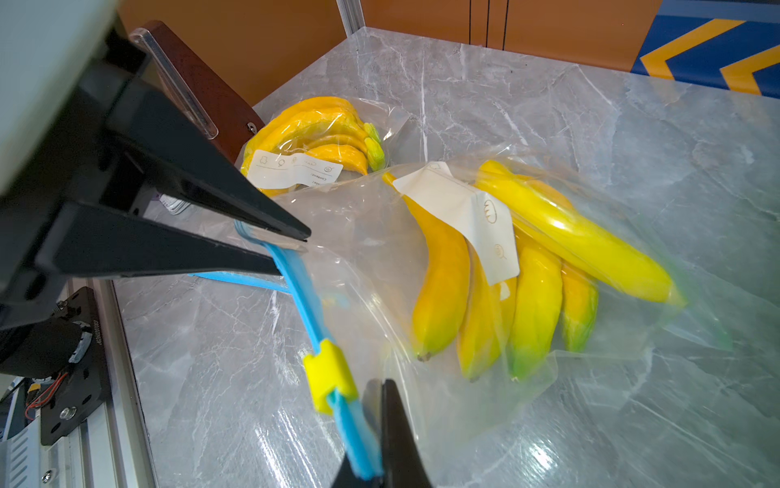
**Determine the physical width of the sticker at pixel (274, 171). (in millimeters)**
~46mm

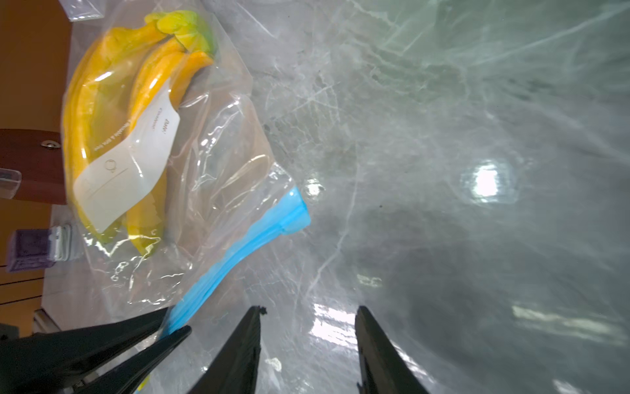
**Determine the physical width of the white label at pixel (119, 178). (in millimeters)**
~43mm

